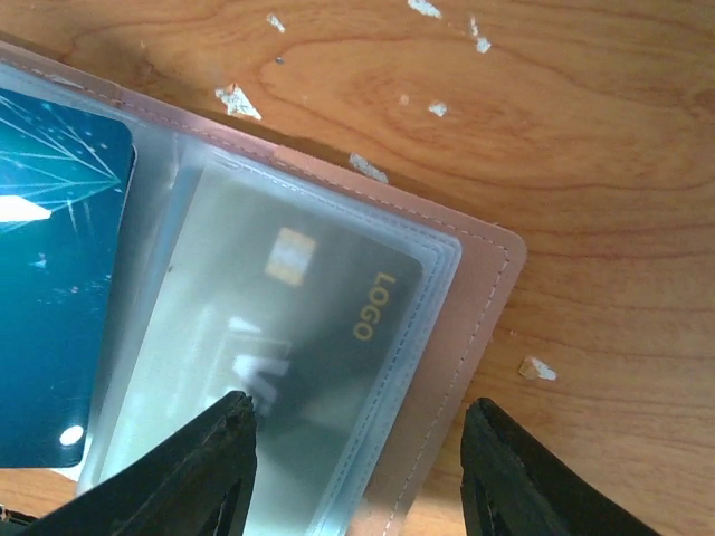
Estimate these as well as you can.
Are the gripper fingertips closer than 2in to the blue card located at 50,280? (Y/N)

N

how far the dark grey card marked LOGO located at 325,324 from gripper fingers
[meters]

0.022

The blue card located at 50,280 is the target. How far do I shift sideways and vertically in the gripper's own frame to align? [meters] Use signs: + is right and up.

[-0.067, 0.027]

